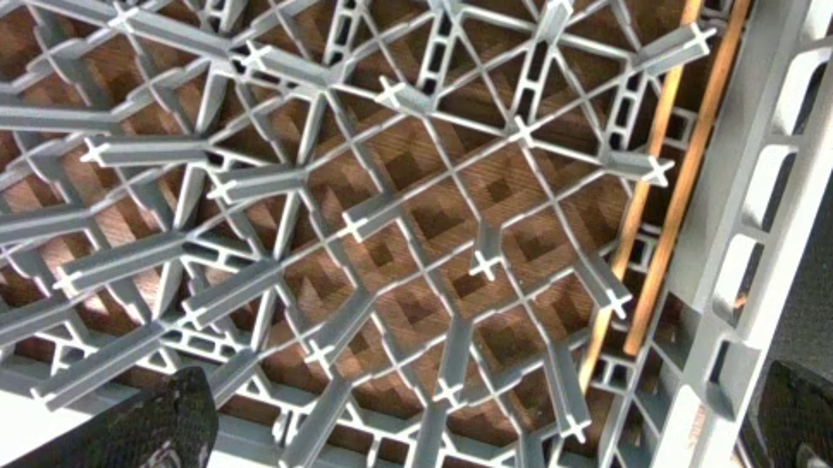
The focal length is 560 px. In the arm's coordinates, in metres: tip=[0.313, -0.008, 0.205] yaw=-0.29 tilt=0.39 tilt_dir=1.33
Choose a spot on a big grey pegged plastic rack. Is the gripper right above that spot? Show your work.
Big grey pegged plastic rack: at (343, 110)
Spot straight below the gripper: (495, 259)
Offset right in the image ≈ -0.082 m
Offset up in the image ≈ 0.064 m
Image right, in the arm's axes = (cos(yaw), sin(yaw)) = (cos(-0.29), sin(-0.29)) = (0.958, -0.286)
Image up, in the arm's axes = (-sin(yaw), cos(yaw)) = (0.286, 0.958)
Move = offset right × image right + offset up × image up = -0.082 × (0.958, -0.286) + 0.064 × (0.286, 0.958) = (-0.060, 0.085) m
Goal = tip + move = (0.313, -0.008) + (-0.060, 0.085) = (0.253, 0.077) m
Distance to move = √((-0.060)² + 0.085²) = 0.104 m
Lined up (within 0.02 m)? 0.104 ≥ 0.02, so no
